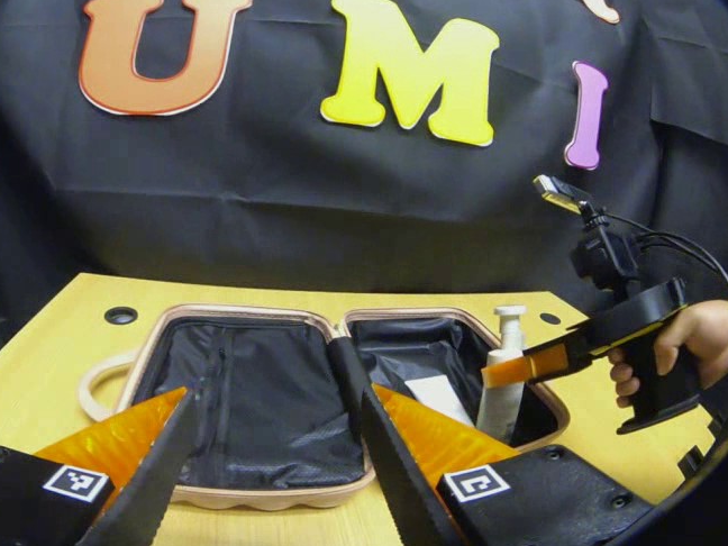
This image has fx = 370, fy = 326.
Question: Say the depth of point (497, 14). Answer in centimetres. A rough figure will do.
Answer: From the lens, point (497, 14) is about 50 cm away.

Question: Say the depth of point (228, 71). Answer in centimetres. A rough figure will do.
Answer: From the lens, point (228, 71) is about 44 cm away.

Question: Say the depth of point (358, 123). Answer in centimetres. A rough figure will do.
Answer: From the lens, point (358, 123) is about 53 cm away.

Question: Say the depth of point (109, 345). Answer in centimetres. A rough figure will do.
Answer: From the lens, point (109, 345) is about 34 cm away.

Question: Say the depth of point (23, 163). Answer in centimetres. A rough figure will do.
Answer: From the lens, point (23, 163) is about 35 cm away.

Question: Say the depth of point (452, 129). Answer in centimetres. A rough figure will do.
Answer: From the lens, point (452, 129) is about 57 cm away.

